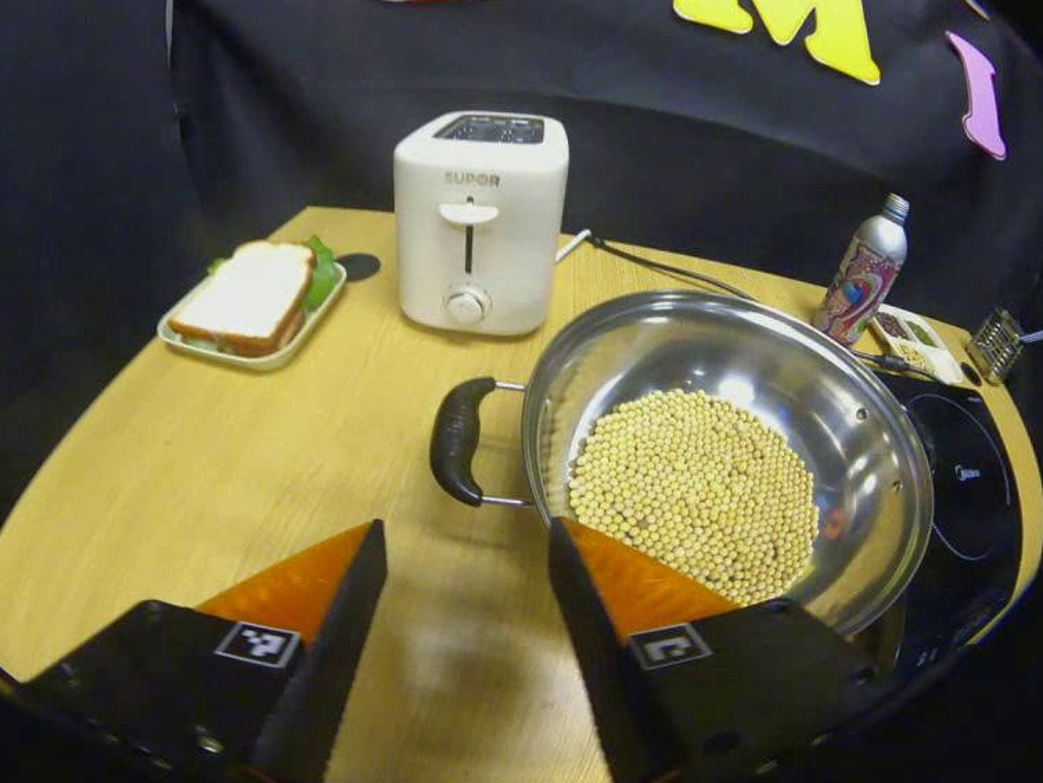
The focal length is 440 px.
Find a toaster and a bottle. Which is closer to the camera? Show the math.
Toaster: at (479, 164), depth ≈ 25.1 cm
Bottle: at (844, 295), depth ≈ 33.6 cm
Depths: 25.1 < 33.6
Closer to the camera: toaster
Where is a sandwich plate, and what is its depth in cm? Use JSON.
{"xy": [190, 347], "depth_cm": 28.4}
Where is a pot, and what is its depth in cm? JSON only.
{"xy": [665, 340], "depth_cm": 27.5}
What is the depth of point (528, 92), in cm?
47.1
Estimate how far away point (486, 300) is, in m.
0.309
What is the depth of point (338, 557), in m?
0.115
